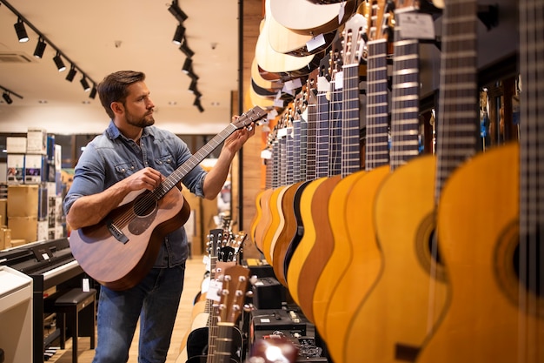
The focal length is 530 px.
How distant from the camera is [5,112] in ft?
44.7

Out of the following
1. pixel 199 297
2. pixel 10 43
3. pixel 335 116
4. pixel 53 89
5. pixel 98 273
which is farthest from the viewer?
pixel 53 89

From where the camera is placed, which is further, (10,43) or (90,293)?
(10,43)

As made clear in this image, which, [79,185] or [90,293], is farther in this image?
[90,293]

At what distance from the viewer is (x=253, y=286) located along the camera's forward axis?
3.45 meters

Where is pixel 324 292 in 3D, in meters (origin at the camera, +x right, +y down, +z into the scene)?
(0.15, 0.31, 1.46)

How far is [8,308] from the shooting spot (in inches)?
127

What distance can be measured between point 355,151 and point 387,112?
221mm

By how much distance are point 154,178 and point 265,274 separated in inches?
69.5

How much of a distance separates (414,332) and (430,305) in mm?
68

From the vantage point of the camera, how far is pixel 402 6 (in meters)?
1.33

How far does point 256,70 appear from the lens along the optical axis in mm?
3666

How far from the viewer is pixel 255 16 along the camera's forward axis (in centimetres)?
580

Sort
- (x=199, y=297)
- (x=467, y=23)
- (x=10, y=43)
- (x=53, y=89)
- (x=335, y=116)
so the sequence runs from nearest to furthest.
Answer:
1. (x=467, y=23)
2. (x=335, y=116)
3. (x=199, y=297)
4. (x=10, y=43)
5. (x=53, y=89)

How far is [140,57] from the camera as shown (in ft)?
31.1

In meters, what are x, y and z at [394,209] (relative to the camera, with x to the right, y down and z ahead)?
(0.25, 0.06, 1.09)

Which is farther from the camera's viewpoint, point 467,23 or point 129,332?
point 129,332

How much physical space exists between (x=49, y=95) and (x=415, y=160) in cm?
1291

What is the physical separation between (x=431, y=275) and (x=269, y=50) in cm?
212

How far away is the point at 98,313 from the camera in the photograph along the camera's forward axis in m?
2.46

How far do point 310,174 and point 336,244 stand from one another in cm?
89

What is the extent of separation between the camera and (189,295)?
7.75m

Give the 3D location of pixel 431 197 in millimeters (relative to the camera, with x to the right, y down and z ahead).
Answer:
(323, 32, 1066)
